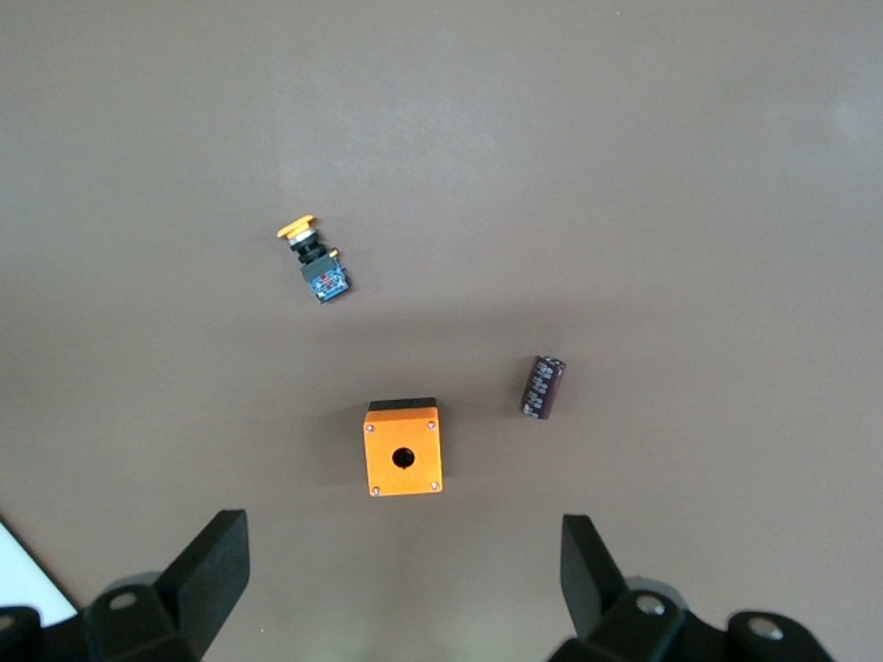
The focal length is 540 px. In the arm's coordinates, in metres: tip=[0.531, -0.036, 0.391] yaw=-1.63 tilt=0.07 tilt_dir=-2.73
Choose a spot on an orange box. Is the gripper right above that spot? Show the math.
Orange box: pixel (403, 437)
Where the gripper would land: (417, 322)
Error right in the picture ≈ -0.015 m
Error up in the picture ≈ -0.104 m
Picture right, in the arm's axes = (cos(yaw), sin(yaw)) = (cos(-1.63), sin(-1.63)) = (-0.059, -0.998)
Picture up, in the arm's axes = (-sin(yaw), cos(yaw)) = (0.998, -0.059)
Move = error right × picture right + error up × picture up = -0.015 × (-0.059, -0.998) + (-0.104) × (0.998, -0.059) = (-0.103, 0.021) m
Goal = tip + move = (0.531, -0.036) + (-0.103, 0.021) = (0.428, -0.015) m
Length of the move = √((-0.103)² + 0.021²) = 0.105 m
Lined up (within 0.02 m)? 0.105 ≥ 0.02, so no
